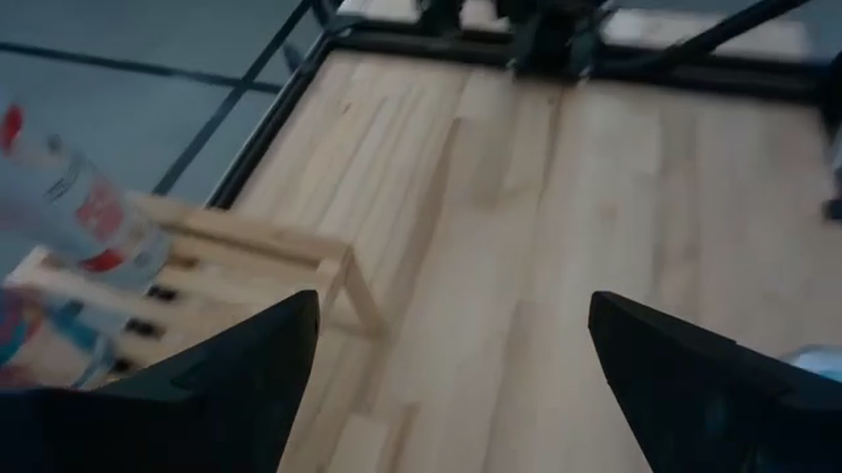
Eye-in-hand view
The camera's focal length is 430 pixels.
sideways move to the can @ x=66, y=205:
Left 21 cm
forward gap from fingertips along the gripper's pointing direction to the can @ x=66, y=205:
14 cm
